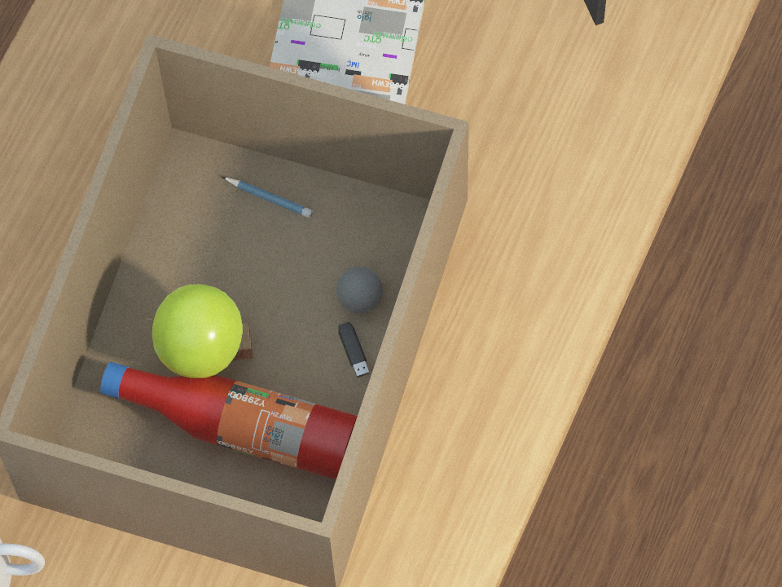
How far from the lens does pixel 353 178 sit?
2.664 meters

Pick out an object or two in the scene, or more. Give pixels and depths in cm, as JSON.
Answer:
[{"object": "bottle", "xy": [241, 417], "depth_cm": 251.4}, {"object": "ball", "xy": [359, 289], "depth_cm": 257.8}]

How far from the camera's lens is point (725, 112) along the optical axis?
145.04 inches

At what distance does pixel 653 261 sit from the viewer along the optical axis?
11.833ft

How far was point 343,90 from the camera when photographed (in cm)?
251.4

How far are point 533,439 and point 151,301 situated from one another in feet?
1.232

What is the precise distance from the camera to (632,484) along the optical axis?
3495 millimetres

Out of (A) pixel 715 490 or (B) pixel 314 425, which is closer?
(B) pixel 314 425

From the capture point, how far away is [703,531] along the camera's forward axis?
3.471 metres

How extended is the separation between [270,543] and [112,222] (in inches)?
13.46

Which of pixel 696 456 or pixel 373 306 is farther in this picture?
pixel 696 456

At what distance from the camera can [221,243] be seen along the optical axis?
104.02 inches

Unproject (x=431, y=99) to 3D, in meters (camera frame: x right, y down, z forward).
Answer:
(0.038, -0.184, 2.698)

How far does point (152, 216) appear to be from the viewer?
2654 mm

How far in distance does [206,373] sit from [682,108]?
0.533 meters

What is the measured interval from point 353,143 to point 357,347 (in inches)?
7.33

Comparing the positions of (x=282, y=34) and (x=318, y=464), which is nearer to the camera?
(x=318, y=464)

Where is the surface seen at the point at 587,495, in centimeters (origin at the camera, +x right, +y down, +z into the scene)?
(24.2, 24.8, 349.1)
